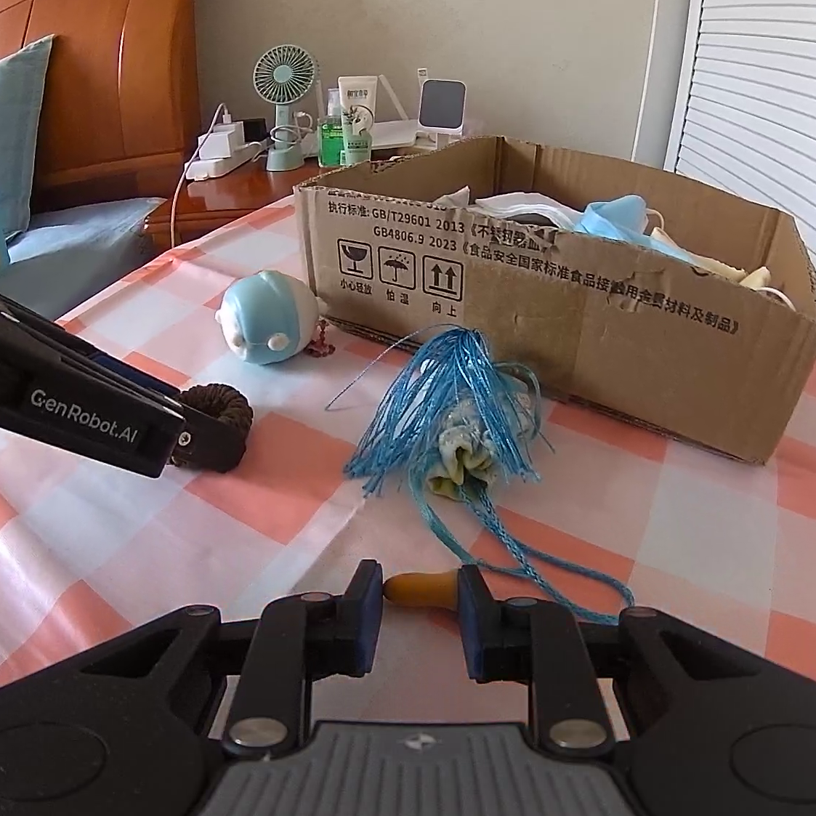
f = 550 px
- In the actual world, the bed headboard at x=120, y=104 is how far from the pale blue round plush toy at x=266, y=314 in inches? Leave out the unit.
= 31.1
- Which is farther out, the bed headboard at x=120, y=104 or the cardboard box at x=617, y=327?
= bed headboard
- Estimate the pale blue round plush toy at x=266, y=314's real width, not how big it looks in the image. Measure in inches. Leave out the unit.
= 1.9
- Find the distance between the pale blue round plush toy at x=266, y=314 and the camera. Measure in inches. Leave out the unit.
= 9.4
